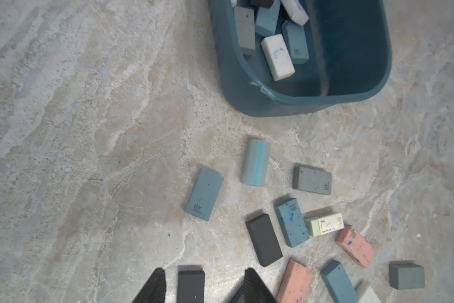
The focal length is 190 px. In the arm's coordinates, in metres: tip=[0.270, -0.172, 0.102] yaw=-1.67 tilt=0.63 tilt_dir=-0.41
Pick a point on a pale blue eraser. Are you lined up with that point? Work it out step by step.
Pale blue eraser: at (255, 161)
Where the gripper would land if it went straight down: (185, 236)
Error right in the image ≈ 0.068 m
Error up in the image ≈ 0.069 m
Image right, in the arm's axes = (cos(yaw), sin(yaw)) = (cos(-1.67), sin(-1.67)) = (-0.099, -0.995)
Image up, in the arm's axes = (-sin(yaw), cos(yaw)) = (0.995, -0.099)
Move = error right · image right + error up · image up = 0.068 · (-0.099, -0.995) + 0.069 · (0.995, -0.099) = (0.062, -0.074) m
Goal = tip + move = (0.270, -0.172) + (0.062, -0.074) = (0.332, -0.246) m
Length of the move = √(0.062² + (-0.074)²) = 0.097 m
Lined up (within 0.02 m)? 0.097 ≥ 0.02, so no
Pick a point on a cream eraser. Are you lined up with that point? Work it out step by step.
Cream eraser: at (323, 225)
Where the gripper would land if it went straight down: (185, 236)
Error right in the image ≈ 0.151 m
Error up in the image ≈ 0.007 m
Image right, in the arm's axes = (cos(yaw), sin(yaw)) = (cos(-1.67), sin(-1.67)) = (-0.099, -0.995)
Image up, in the arm's axes = (-sin(yaw), cos(yaw)) = (0.995, -0.099)
Move = error right · image right + error up · image up = 0.151 · (-0.099, -0.995) + 0.007 · (0.995, -0.099) = (-0.008, -0.151) m
Goal = tip + move = (0.270, -0.172) + (-0.008, -0.151) = (0.262, -0.323) m
Length of the move = √((-0.008)² + (-0.151)²) = 0.151 m
Lined up (within 0.02 m)? 0.151 ≥ 0.02, so no
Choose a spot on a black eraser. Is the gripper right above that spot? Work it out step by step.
Black eraser: at (190, 297)
Where the gripper would land if it went straight down: (185, 236)
Error right in the image ≈ 0.004 m
Error up in the image ≈ -0.049 m
Image right, in the arm's axes = (cos(yaw), sin(yaw)) = (cos(-1.67), sin(-1.67)) = (-0.099, -0.995)
Image up, in the arm's axes = (-sin(yaw), cos(yaw)) = (0.995, -0.099)
Move = error right · image right + error up · image up = 0.004 · (-0.099, -0.995) + (-0.049) · (0.995, -0.099) = (-0.049, 0.001) m
Goal = tip + move = (0.270, -0.172) + (-0.049, 0.001) = (0.221, -0.171) m
Length of the move = √((-0.049)² + 0.001²) = 0.049 m
Lined up (within 0.02 m)? 0.049 ≥ 0.02, so no
